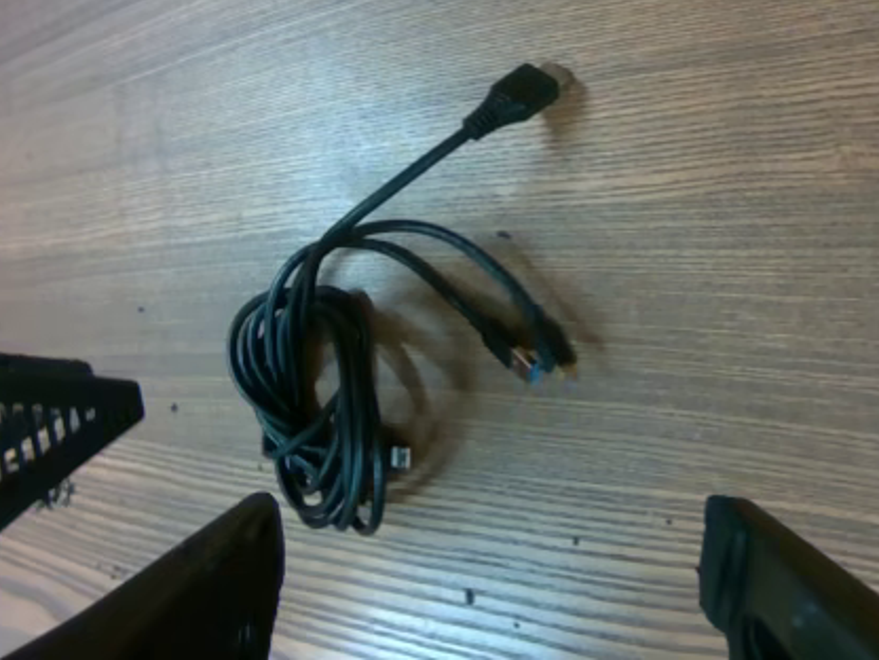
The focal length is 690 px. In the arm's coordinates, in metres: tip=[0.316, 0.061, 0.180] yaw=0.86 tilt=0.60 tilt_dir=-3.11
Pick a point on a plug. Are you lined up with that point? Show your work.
Plug: at (535, 85)
Going straight down, the gripper lands at: (708, 367)
Offset right in the image: about -0.073 m
Offset up in the image: about 0.118 m
Image right, in the arm's axes = (cos(yaw), sin(yaw)) = (cos(0.86), sin(0.86)) = (0.652, 0.758)
Image up, in the arm's axes = (-sin(yaw), cos(yaw)) = (-0.758, 0.652)
Move = offset right * image right + offset up * image up = -0.073 * (0.652, 0.758) + 0.118 * (-0.758, 0.652) = (-0.137, 0.022) m
Target = tip + move = (0.316, 0.061) + (-0.137, 0.022) = (0.179, 0.083) m
Length of the move = sqrt((-0.137)^2 + 0.022^2) = 0.139 m
Lined up (within 0.02 m)? 0.139 >= 0.02, so no
